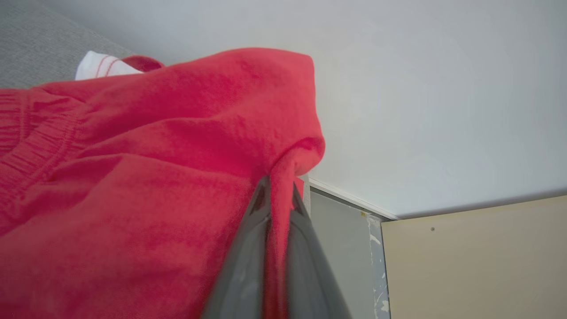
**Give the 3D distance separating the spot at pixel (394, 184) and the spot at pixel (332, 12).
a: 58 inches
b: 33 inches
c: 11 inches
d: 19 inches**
d

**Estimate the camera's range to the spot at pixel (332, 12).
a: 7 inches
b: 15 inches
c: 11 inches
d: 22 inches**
c

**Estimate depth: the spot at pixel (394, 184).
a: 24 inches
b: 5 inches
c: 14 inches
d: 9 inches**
a

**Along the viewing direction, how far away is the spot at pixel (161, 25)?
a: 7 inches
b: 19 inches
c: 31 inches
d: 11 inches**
d

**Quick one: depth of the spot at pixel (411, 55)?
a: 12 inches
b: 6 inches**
a

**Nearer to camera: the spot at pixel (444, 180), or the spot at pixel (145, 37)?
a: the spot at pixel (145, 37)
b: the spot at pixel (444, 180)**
a

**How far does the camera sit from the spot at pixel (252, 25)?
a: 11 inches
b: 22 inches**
a

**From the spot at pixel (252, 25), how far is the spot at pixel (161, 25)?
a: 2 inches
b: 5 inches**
b

